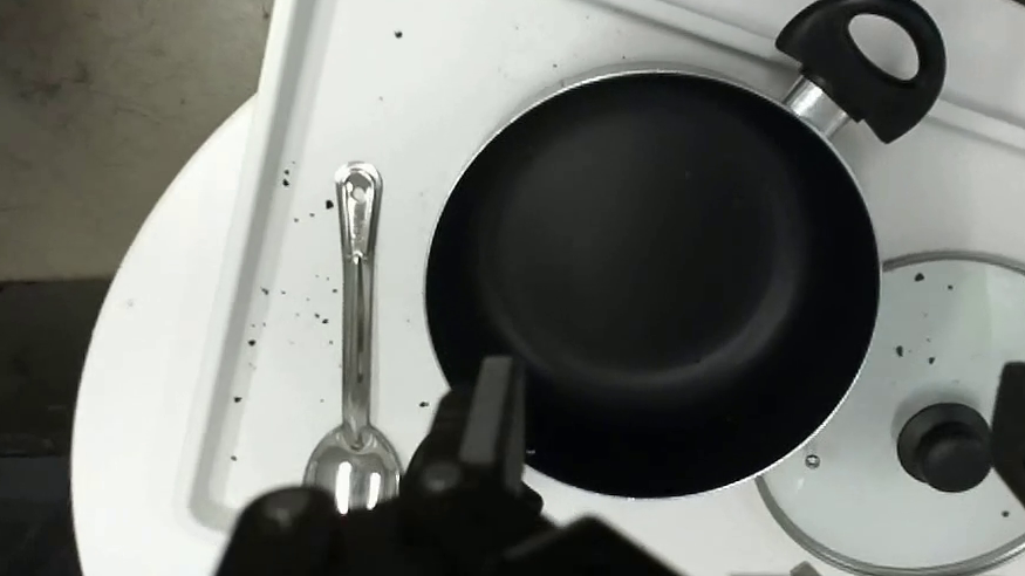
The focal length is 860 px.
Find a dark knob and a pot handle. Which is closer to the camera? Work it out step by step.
Dark knob: at (943, 437), depth ≈ 57.9 cm
Pot handle: at (886, 101), depth ≈ 43.4 cm
Compare the depths: 43.4 < 57.9
Closer: pot handle
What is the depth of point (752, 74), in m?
0.529
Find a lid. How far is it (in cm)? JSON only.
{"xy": [886, 495], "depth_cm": 62.5}
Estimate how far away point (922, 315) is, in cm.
58.0
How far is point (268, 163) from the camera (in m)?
0.550
